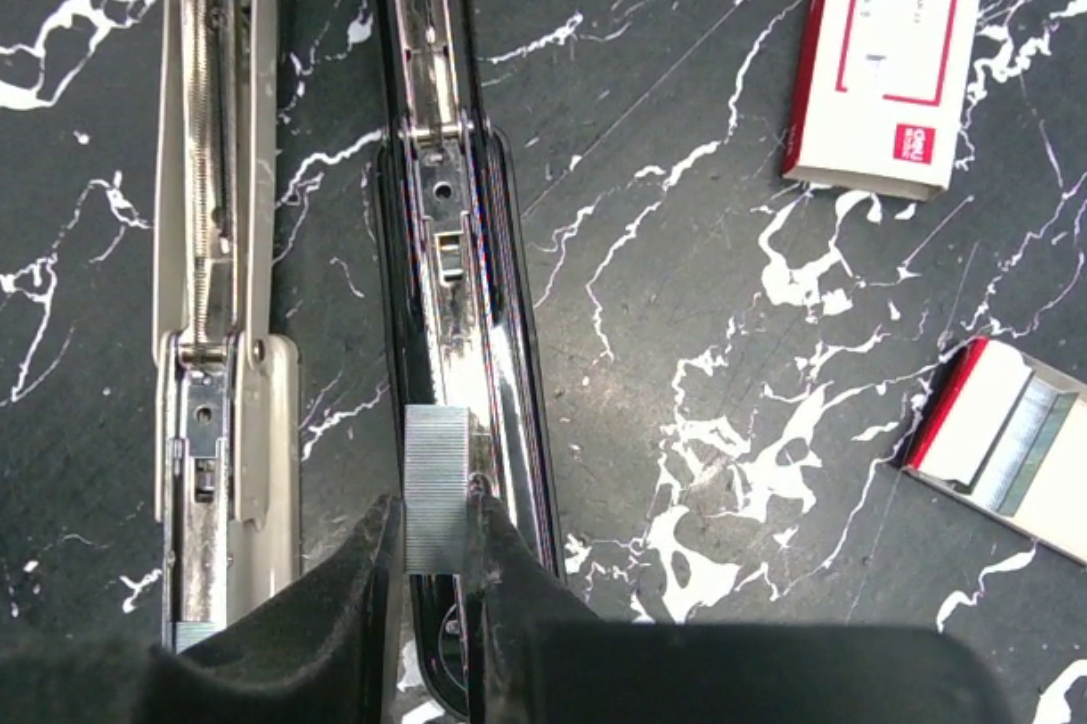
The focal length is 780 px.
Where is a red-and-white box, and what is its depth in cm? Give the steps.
Location: (877, 106)
Opposite edges: (799, 69), (963, 95)
Size in pixels = √((963 − 799)² + (95 − 69)²) = 166 px
Real size ≈ 4.1 cm
Distance = focal length × real size / size in pixels = 780 × 4.1 / 166 = 19.3 cm
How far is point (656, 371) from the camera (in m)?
0.207
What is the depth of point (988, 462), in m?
0.194
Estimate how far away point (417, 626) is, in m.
0.204
